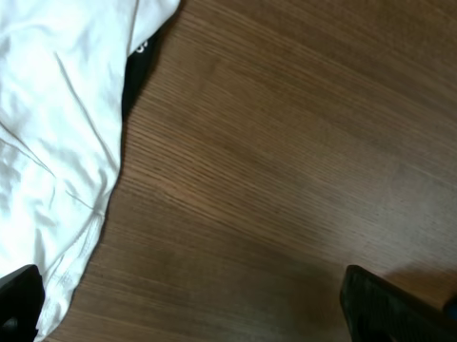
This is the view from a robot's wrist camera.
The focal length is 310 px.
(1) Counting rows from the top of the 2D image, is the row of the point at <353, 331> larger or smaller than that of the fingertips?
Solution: The row number is larger for the point at <353, 331>.
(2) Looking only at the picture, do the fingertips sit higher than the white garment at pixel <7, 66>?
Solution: No.
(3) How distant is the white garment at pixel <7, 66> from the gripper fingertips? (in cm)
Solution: 15.0 cm, roughly.
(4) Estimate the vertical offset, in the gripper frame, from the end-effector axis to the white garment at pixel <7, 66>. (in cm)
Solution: Move 5.1 cm up.
